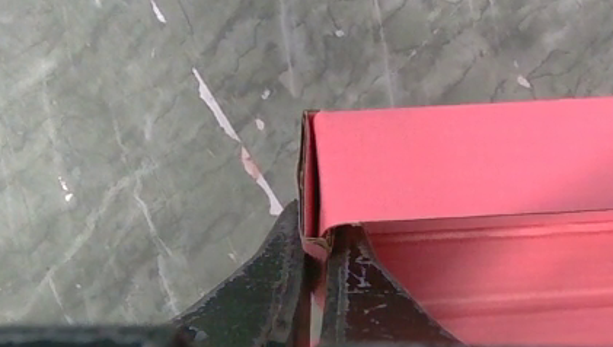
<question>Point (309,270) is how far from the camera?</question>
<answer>Roughly 105 mm.</answer>
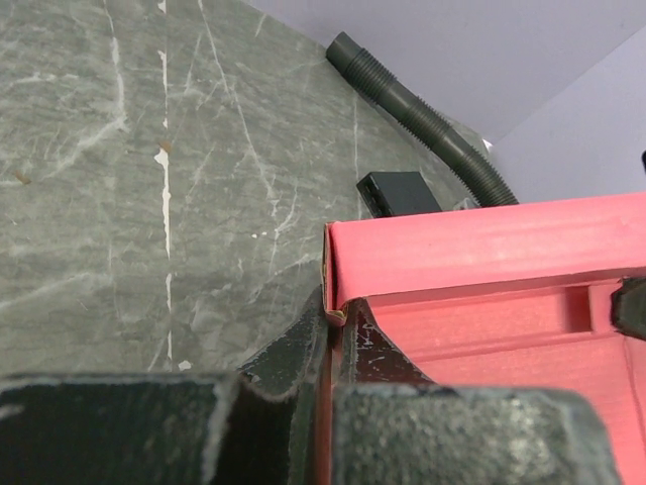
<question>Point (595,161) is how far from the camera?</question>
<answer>Roughly 698 mm.</answer>
